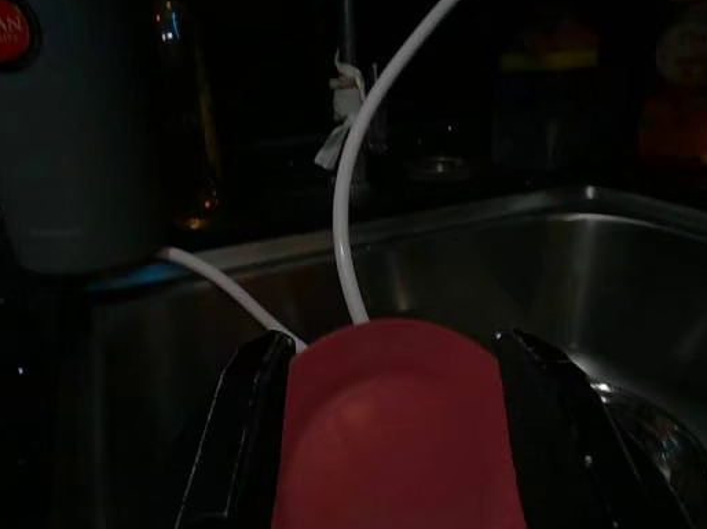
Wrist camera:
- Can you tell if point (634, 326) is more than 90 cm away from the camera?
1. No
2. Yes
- 1.
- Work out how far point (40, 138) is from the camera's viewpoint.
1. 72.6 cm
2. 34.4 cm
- 2.
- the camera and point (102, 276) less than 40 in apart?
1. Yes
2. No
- 1.
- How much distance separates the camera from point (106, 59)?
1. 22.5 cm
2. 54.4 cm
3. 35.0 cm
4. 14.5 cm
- 3.
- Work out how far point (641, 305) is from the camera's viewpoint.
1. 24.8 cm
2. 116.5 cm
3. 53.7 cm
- 3.
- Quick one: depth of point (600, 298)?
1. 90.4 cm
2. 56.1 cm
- 2.
